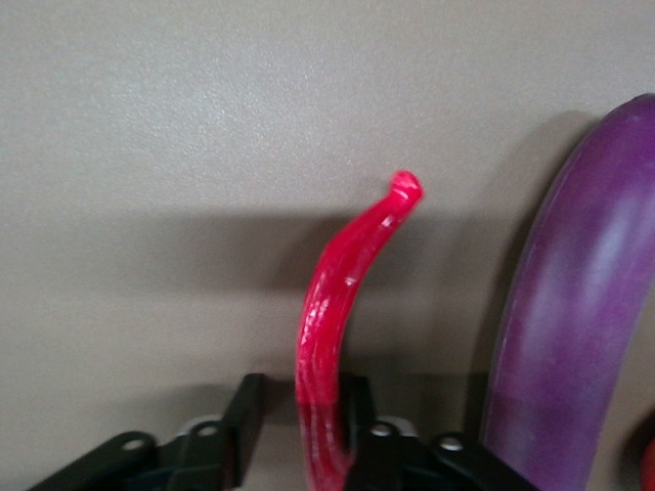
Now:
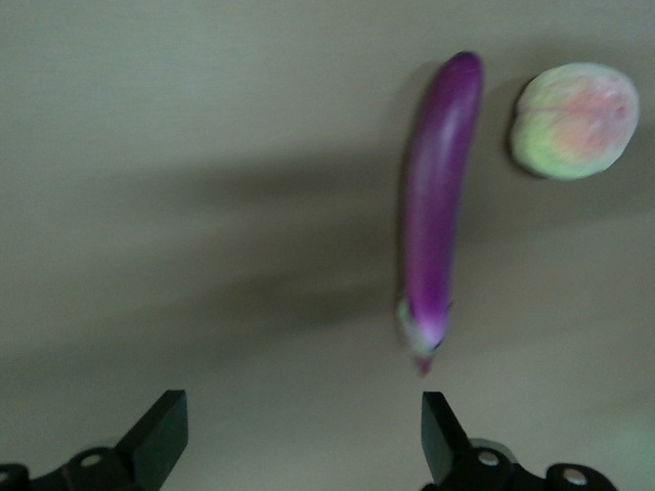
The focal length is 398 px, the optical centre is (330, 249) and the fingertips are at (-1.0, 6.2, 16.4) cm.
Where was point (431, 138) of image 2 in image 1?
[571, 253]
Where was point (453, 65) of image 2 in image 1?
[630, 118]
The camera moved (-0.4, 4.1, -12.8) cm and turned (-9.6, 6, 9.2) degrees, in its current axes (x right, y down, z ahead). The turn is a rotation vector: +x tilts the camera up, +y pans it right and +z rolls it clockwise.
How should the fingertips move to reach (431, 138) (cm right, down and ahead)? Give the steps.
Same point in image 1: (571, 253)
Lens distortion: small
With the camera's turn undone = (571, 253) rotated by (9.6, -6, -9.2) degrees = (514, 153)
Shift in x = 514 - 431 = 83 px
Pixels from centre = 514 - 330 = 184 px
Depth = (focal length * move right - pixels from centre * move ahead) / shift = (398 * (-0.4) - 184 * (-12.8)) / 83 = (-159.2 - (-2355.2)) / 83 = 2196 / 83 = 26.5 cm
Right of the camera = (x - centre x) * depth / focal length = (431 - 330) * 26.5 / 398 = 6.7 cm
Down from the camera = (y - centre y) * depth / focal length = (138 - 249) * 26.5 / 398 = -7.4 cm
Offset = (right, down, depth) - fingertips = (6.7, -7.4, 26.5) - (-1.0, 6.2, 16.4) = (7.7, -13.6, 10.1) cm
If I closed now, would that point be between the fingertips? no
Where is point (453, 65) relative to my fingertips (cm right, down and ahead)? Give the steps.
Same point in image 1: (630, 118)
Lens distortion: small
With the camera's turn undone = (630, 118) rotated by (9.6, -6, -9.2) degrees = (560, 6)
Shift in x = 560 - 453 = 107 px
Pixels from centre = 560 - 330 = 230 px
Depth = (focal length * move right - pixels from centre * move ahead) / shift = (398 * (-0.4) - 230 * (-12.8)) / 107 = (-159.2 - (-2944)) / 107 = 2784.8 / 107 = 26.0 cm
Right of the camera = (x - centre x) * depth / focal length = (453 - 330) * 26.0 / 398 = 8.0 cm
Down from the camera = (y - centre y) * depth / focal length = (65 - 249) * 26.0 / 398 = -12.0 cm
Offset = (right, down, depth) - fingertips = (8.0, -12.0, 26.0) - (-1.0, 6.2, 16.4) = (9.0, -18.2, 9.6) cm
If I closed now, would that point be between the fingertips? no
